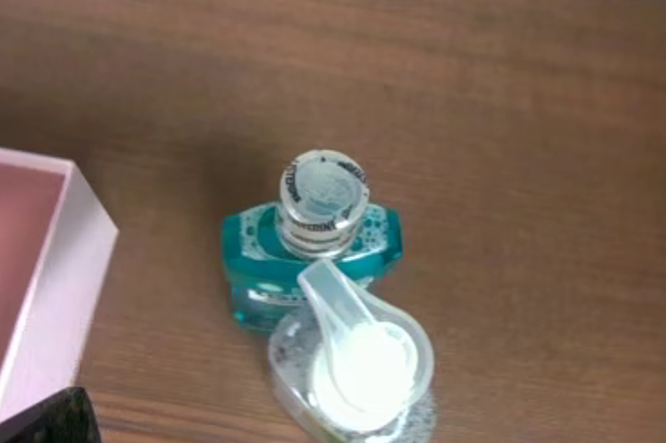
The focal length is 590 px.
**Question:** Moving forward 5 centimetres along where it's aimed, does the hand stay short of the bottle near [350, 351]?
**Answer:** yep

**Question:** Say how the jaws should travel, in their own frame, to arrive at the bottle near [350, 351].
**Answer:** left 1.0 centimetres, down 5.2 centimetres, forward 8.4 centimetres

